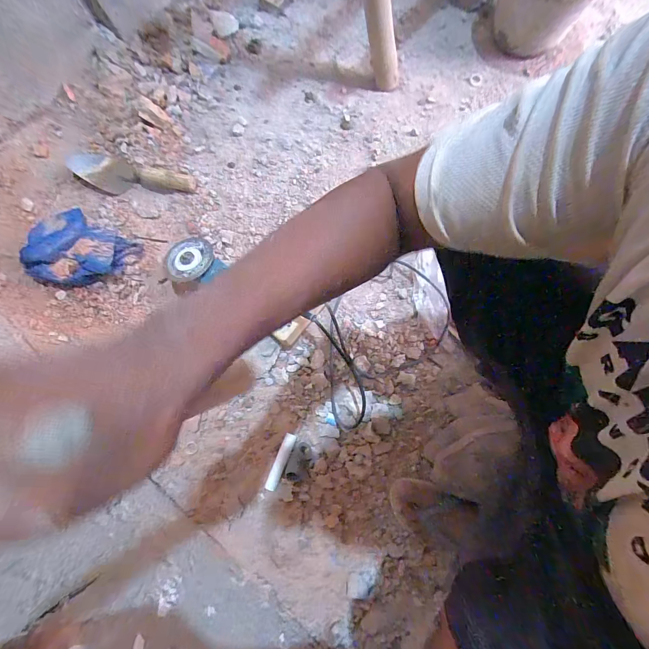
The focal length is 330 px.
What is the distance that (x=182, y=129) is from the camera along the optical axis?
79.8 cm

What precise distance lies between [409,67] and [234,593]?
1.129 meters

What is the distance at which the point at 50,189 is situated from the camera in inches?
32.91

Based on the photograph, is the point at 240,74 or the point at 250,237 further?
the point at 240,74

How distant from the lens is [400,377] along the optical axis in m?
0.676

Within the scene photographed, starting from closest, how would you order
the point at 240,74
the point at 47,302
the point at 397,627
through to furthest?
the point at 397,627, the point at 47,302, the point at 240,74

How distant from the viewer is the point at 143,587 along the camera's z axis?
16.03 inches

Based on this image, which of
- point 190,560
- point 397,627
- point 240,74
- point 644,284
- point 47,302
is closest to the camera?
point 644,284

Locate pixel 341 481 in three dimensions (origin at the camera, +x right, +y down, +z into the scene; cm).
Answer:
(3.2, 30.1, 62.4)

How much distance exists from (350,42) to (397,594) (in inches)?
48.61

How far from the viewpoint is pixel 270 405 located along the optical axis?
0.650 m

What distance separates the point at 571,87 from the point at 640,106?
3.8 cm

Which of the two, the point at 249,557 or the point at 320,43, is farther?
the point at 320,43

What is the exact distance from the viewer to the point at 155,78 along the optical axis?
81.2cm

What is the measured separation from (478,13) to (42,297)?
51.97 inches

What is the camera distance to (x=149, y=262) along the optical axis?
727 millimetres

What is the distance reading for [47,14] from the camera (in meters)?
0.717

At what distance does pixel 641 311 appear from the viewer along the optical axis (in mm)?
180

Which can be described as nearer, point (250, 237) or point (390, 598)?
point (390, 598)

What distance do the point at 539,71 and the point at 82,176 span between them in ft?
3.573

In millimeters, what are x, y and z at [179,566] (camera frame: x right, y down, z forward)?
(-210, 352, 473)

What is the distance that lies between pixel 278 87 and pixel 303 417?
0.798 metres

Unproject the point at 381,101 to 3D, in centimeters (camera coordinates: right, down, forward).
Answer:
(13.8, -54.3, 79.4)
